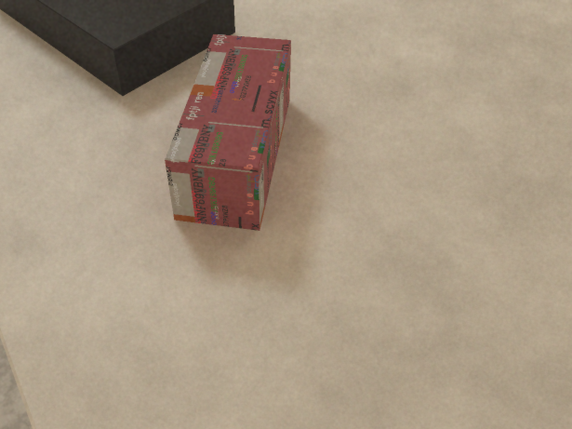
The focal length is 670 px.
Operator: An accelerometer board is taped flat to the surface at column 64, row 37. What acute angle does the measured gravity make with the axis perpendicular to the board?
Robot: 90 degrees
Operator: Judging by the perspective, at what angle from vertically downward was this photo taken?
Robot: 42 degrees
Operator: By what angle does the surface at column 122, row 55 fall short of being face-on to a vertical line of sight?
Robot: 90 degrees
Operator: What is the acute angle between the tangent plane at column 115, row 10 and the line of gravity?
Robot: 90 degrees
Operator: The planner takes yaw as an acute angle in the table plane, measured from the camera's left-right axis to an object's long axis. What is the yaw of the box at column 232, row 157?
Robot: 82 degrees
